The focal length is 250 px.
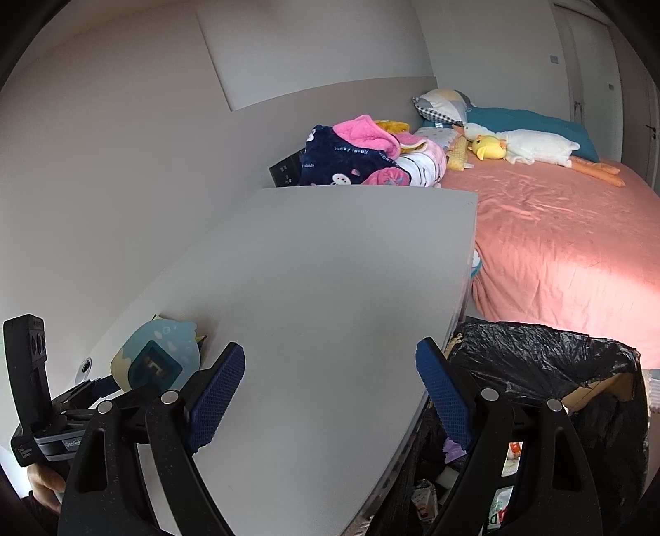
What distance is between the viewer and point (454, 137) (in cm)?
121.1

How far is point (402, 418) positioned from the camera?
15.4 cm

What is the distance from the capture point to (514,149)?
100.1cm

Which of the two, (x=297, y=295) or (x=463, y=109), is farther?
(x=463, y=109)

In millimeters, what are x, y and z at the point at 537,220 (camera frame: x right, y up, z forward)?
(729, 199, 655)

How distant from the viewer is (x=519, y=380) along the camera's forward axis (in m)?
0.276

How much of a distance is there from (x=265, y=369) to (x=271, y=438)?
0.219 feet

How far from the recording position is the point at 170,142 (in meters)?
0.380

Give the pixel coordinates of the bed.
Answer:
(557, 231)

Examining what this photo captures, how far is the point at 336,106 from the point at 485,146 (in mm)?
873

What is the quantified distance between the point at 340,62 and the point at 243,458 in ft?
3.756

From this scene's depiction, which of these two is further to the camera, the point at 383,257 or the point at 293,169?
the point at 293,169

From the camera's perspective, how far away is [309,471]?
0.454 ft

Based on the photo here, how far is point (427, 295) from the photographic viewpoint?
0.228 meters

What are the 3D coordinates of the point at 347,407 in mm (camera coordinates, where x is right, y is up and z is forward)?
(13, -97, 171)

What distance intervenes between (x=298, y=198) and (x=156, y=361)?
1.277ft

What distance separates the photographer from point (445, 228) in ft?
0.963

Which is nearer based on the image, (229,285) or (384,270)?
(384,270)
